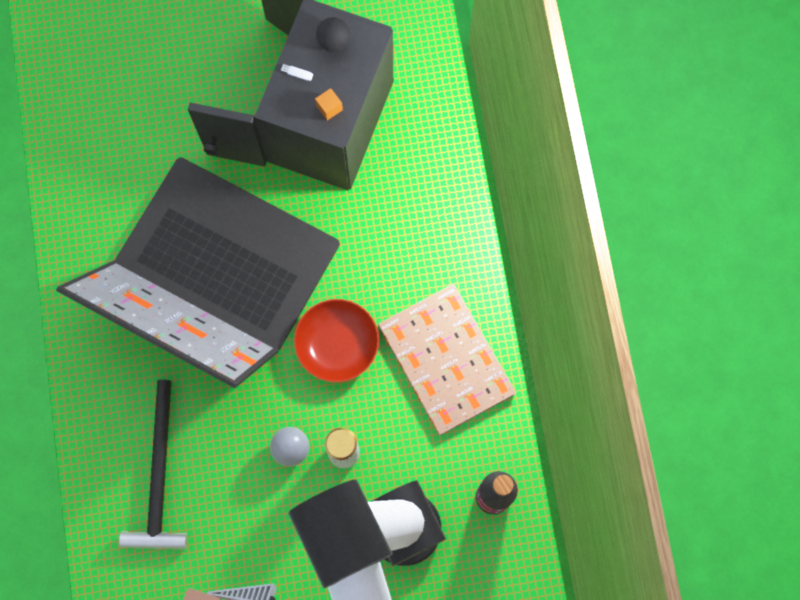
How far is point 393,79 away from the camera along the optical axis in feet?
7.827

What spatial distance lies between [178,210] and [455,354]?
0.557 m

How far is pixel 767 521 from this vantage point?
3.011 metres

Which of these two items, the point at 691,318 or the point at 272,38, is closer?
the point at 272,38

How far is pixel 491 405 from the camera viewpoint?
2242mm

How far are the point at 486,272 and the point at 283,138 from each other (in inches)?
16.96

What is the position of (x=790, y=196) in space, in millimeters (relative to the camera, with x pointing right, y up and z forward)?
(952, 252, 3190)

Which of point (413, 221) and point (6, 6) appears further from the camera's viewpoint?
point (6, 6)

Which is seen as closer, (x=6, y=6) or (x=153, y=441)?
(x=153, y=441)

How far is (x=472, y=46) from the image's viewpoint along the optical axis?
3220mm

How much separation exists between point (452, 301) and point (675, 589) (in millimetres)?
630

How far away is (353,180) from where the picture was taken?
234.2 centimetres

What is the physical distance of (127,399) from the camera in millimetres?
2266

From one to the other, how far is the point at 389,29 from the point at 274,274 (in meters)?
0.471

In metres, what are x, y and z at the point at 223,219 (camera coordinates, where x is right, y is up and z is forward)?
(-0.314, 0.143, 2.327)

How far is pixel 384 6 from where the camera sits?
243.3 cm

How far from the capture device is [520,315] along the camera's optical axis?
10.244 feet
